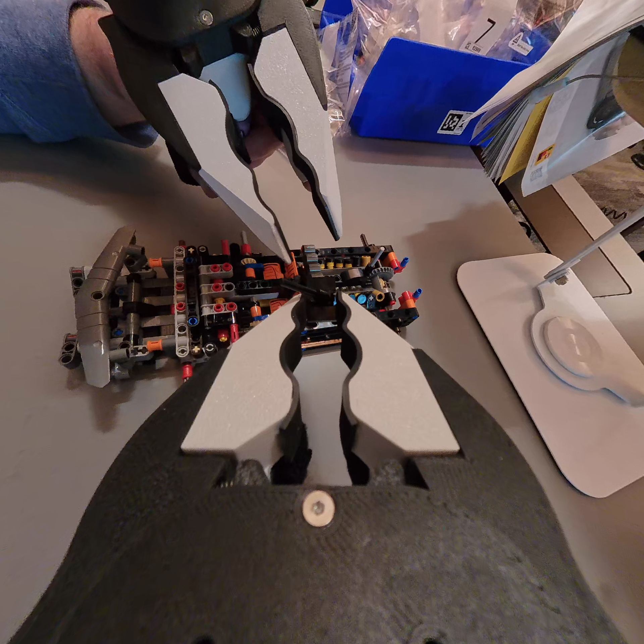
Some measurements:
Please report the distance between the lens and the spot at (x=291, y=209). about 281 mm
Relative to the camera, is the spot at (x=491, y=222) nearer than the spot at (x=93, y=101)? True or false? false
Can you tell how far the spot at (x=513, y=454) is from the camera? about 63 mm
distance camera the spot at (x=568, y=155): about 279 mm
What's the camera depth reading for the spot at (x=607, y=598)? about 183 mm
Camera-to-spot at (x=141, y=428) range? about 68 mm
